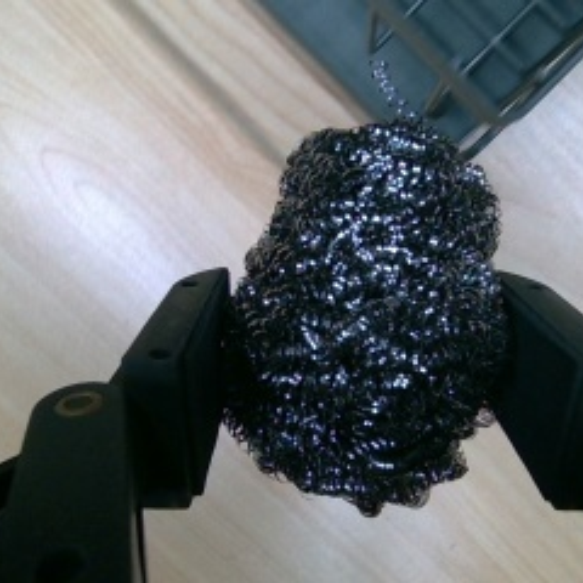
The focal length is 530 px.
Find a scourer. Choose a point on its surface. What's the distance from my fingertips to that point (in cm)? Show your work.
Where the fingertips would meet: pixel (353, 331), depth ~ 11.2 cm
Scourer: pixel (365, 346), depth ~ 7.8 cm
Ahead = object depth - fingertip depth = 7.8 - 11.2 = -3.4 cm
Right of the fingertips ~ -0.1 cm
Down from the fingertips ~ 0.0 cm
Distance = sqrt(ahead**2 + right**2 + down**2) = sqrt((-3.4)**2 + (-0.1)**2 + 0.0**2) = 3.4 cm
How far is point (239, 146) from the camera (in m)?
0.228
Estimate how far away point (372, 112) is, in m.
0.219
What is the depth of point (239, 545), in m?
0.250
